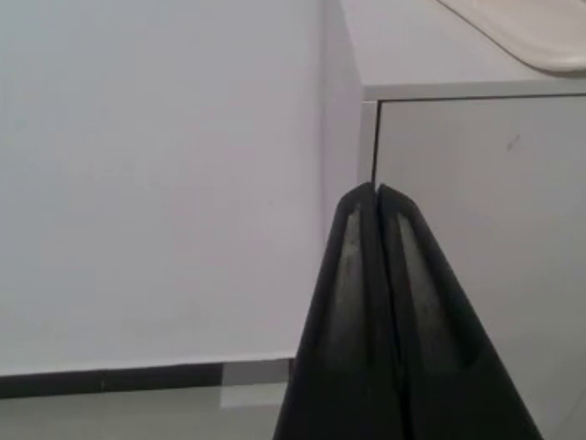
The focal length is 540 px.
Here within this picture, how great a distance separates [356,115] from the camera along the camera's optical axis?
0.28 m

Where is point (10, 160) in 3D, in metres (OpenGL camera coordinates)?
(-0.291, 0.062, -0.578)

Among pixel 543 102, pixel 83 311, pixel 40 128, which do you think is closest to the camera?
pixel 543 102

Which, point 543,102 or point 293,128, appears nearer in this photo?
point 543,102

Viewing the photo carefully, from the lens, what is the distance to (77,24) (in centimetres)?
49.0

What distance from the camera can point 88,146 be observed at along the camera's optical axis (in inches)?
22.49

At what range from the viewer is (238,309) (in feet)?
2.48

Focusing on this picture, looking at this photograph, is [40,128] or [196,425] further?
[196,425]

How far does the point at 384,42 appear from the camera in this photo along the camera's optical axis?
0.29 meters

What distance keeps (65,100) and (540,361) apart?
499 mm

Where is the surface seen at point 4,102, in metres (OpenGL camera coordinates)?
(-0.276, 0.113, -0.535)

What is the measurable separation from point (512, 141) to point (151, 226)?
1.513ft

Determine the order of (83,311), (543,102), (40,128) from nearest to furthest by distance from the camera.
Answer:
(543,102) < (40,128) < (83,311)

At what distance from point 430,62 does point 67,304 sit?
2.023 feet

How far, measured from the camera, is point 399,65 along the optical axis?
267 mm

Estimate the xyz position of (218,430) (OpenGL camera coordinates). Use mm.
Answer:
(-113, -319, -822)

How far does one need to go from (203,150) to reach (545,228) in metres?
0.36

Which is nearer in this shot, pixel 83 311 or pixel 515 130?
pixel 515 130

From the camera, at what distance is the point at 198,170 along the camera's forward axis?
1.956ft

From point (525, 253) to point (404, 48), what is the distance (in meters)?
0.16

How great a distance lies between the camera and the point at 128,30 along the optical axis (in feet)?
1.63

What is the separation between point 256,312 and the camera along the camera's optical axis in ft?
2.50

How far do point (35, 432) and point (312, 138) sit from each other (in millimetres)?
623
